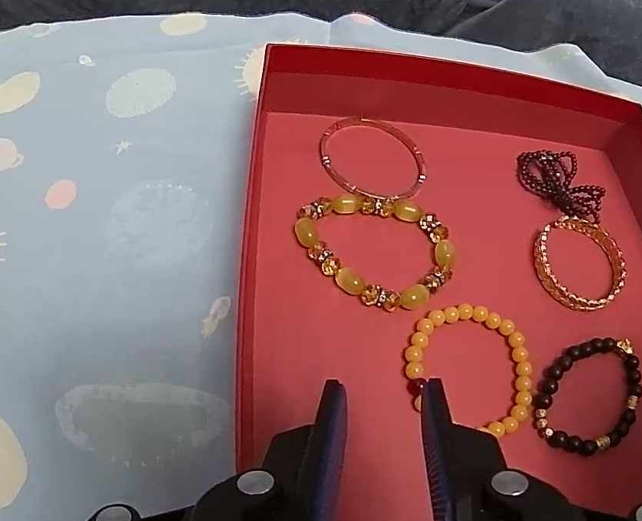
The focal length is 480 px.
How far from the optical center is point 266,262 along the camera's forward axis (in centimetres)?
21.5

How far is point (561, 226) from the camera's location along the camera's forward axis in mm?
246

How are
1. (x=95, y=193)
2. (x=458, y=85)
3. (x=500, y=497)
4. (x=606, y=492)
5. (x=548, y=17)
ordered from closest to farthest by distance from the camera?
(x=500, y=497)
(x=606, y=492)
(x=95, y=193)
(x=458, y=85)
(x=548, y=17)

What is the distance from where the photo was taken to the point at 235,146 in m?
0.252

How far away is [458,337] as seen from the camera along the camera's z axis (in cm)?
20.5

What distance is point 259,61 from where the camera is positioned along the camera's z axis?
0.963 ft

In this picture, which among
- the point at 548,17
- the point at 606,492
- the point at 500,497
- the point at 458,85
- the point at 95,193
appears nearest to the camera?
the point at 500,497

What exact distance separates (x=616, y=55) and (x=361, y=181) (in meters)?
0.790

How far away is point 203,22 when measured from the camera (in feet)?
1.031

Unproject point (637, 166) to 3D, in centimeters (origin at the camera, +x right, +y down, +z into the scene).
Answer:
(20.3, -6.3, 25.4)

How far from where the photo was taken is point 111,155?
0.794ft

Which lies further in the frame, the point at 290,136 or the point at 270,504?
the point at 290,136

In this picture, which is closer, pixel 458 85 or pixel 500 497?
pixel 500 497

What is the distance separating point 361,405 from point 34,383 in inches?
5.57

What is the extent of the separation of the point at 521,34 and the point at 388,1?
0.245 m

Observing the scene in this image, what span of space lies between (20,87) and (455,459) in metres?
0.340

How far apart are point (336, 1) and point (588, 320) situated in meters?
0.645

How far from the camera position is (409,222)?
0.236 meters

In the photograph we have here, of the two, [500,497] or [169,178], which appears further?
[169,178]

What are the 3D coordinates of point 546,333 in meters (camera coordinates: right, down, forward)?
(0.109, 0.036, 0.210)

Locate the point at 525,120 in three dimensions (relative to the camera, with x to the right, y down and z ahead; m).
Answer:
(0.126, -0.090, 0.270)

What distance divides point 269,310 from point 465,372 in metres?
0.089

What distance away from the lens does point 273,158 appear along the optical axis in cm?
24.8
